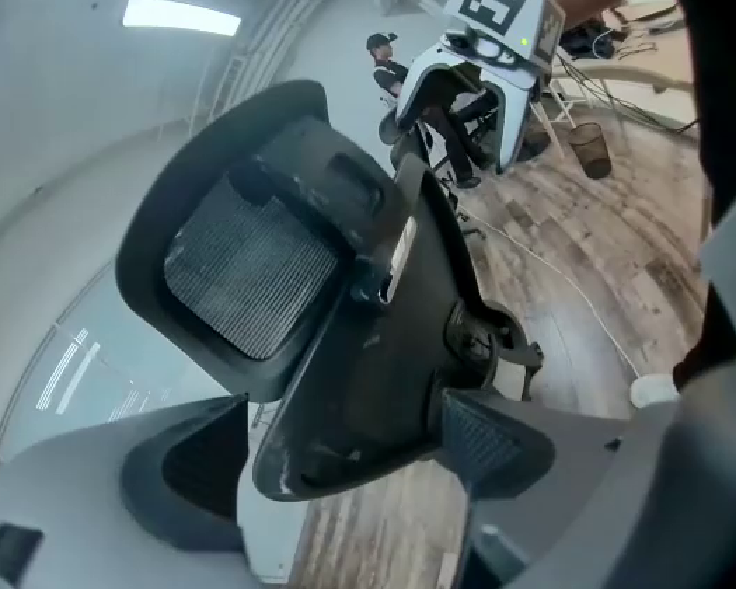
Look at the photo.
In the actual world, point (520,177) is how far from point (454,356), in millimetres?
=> 1747 millimeters
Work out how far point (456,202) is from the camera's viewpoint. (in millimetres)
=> 1332 millimeters
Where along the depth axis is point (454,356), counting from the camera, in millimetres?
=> 446 millimeters
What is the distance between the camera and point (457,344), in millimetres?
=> 442 millimeters
